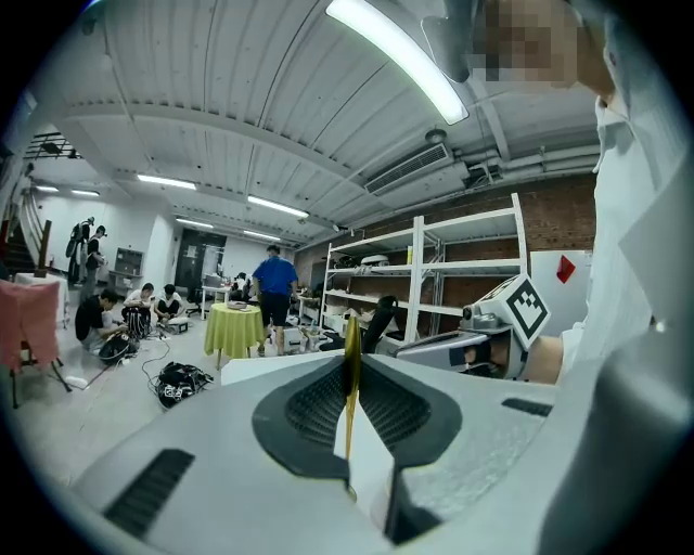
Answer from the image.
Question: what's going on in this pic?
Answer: A gripper holds a thin yellowish object in a workshop-like room with white shelves, a cloth-covered table and several people in the background, some of them sitting or crouching on the floor.

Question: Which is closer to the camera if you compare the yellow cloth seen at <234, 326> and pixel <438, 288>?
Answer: the yellow cloth seen at <234, 326>

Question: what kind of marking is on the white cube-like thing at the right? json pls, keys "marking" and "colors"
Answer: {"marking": "square fiducial-style tag", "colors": ["black", "white"]}

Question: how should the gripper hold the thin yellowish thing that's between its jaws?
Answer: gently, without bending it

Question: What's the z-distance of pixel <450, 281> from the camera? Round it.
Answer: 2.0 m

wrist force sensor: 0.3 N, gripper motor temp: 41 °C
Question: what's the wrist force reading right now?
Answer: The wrist force sensor reads 0.3 N.

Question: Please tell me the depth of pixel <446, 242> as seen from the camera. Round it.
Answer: 2.1 m

